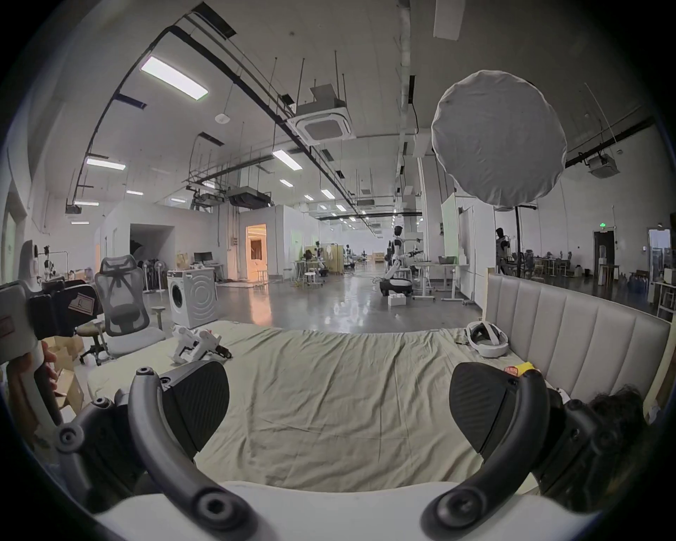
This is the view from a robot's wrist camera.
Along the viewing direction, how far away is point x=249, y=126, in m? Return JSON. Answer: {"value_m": 4.610}
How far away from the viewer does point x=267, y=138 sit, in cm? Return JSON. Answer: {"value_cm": 531.9}
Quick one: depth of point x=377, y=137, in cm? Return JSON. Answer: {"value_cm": 572.8}
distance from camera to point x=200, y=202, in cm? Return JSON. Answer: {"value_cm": 618.4}
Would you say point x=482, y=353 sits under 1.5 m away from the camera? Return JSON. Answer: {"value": true}
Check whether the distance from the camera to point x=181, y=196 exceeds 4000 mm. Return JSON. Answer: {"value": true}
